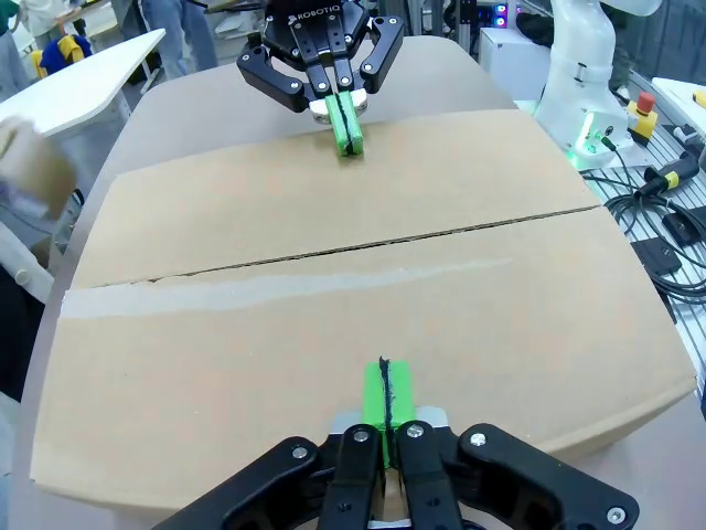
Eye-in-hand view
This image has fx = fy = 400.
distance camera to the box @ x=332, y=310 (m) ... 0.17
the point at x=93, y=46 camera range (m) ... 2.54
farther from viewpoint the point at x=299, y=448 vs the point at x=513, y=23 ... point at x=513, y=23
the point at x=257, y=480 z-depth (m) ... 0.09
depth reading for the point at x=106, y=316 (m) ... 0.18
